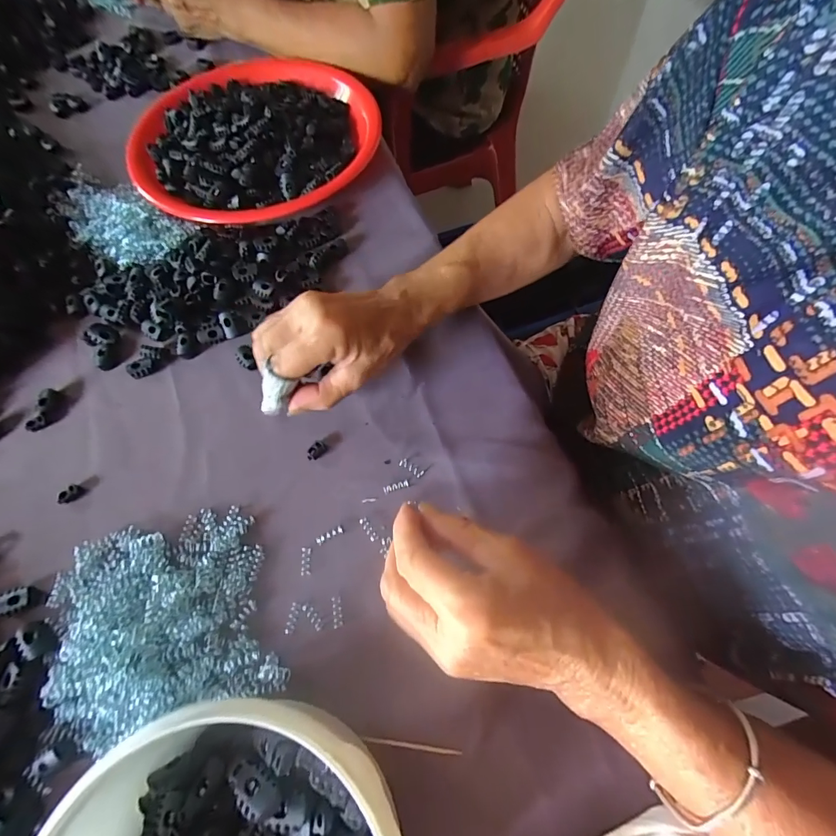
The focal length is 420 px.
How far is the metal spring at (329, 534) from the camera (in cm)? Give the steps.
Edge pixels: (315, 542), (343, 527)
Physical size ≈ 2.2 cm
Size in pixels = √((343 − 315)² + (542 − 527)²) = 32 px
Distance from the camera = focal length × physical size / size in pixels = 420 × 2.2 / 32 = 28.9 cm
